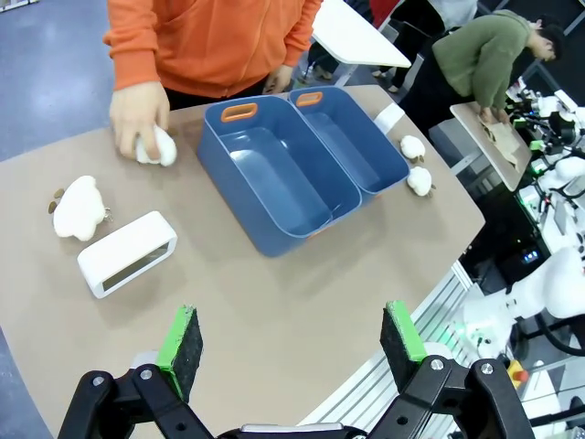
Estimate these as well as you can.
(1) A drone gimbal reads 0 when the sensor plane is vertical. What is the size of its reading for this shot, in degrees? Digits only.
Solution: 50
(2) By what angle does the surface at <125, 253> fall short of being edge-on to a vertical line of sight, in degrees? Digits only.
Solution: 88
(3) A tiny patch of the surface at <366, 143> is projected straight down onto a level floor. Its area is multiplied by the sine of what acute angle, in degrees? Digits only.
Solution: 3
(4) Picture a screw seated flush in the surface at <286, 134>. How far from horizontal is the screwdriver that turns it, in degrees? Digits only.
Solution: 4
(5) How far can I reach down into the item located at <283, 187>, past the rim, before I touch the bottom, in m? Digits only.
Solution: 0.09
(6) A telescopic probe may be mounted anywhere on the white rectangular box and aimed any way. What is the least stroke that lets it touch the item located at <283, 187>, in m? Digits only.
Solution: 0.13
